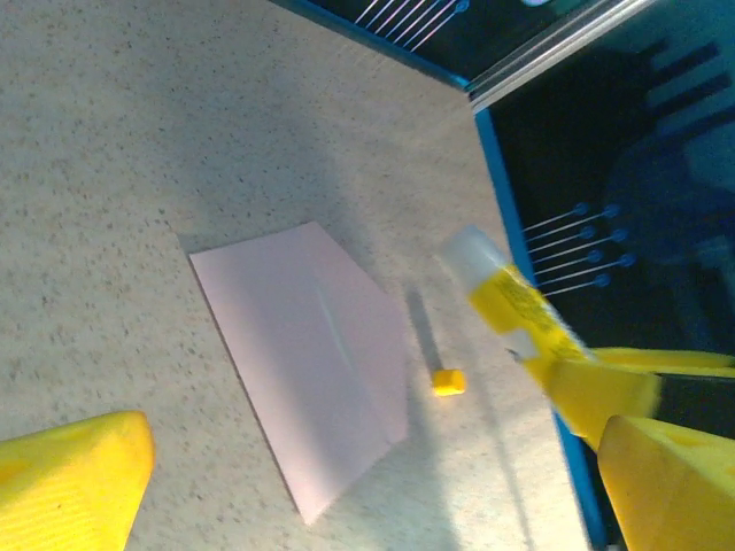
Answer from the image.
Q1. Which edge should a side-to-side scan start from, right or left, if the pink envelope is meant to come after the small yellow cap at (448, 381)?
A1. right

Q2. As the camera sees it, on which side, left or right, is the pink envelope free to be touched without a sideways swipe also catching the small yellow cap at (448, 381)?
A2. left

